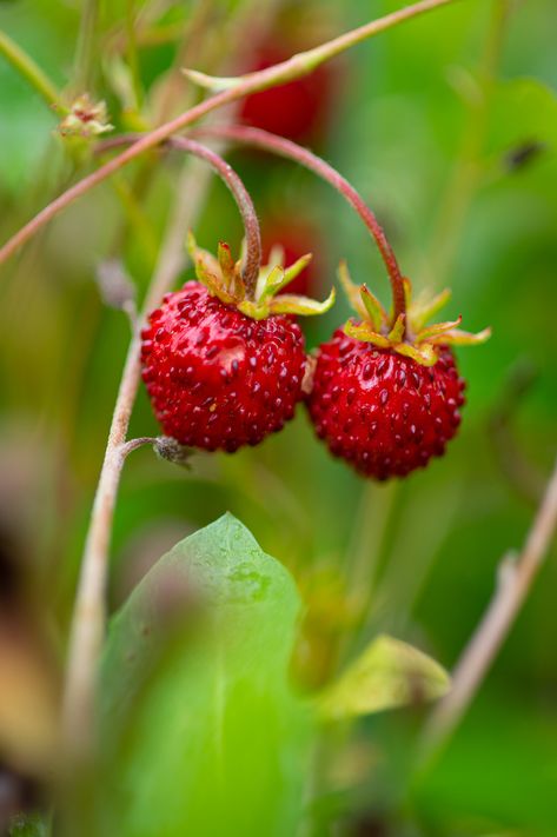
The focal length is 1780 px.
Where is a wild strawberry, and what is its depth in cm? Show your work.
Pixel: (226, 354)
Edges: (198, 446), (264, 267)
Span in the image = √((264 - 198)² + (446 - 267)²) = 191 px
Actual span ≈ 1.5 cm
Depth = focal length · actual span / span in the image = 1780 · 1.5 / 191 = 14.0 cm
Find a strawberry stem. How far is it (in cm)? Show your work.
Pixel: (335, 181)
Edges: (233, 125), (405, 294)
Span in the image = √((405 - 233)² + (294 - 125)²) = 241 px
Actual span ≈ 1.8 cm
Depth = focal length · actual span / span in the image = 1780 · 1.8 / 241 = 13.3 cm
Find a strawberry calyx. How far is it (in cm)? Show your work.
Pixel: (404, 324)
Edges: (350, 304), (484, 341)
Span in the image = √((484 - 350)² + (341 - 304)²) = 139 px
Actual span ≈ 1.1 cm
Depth = focal length · actual span / span in the image = 1780 · 1.1 / 139 = 14.1 cm
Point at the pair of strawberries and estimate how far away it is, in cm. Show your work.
Pixel: (271, 369)
Edges: (141, 336), (462, 402)
Span in the image = √((462 - 141)² + (402 - 336)²) = 328 px
Actual span ≈ 2.6 cm
Depth = focal length · actual span / span in the image = 1780 · 2.6 / 328 = 14.1 cm
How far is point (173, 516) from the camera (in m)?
0.19
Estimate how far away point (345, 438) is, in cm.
14.1
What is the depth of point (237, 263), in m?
0.14
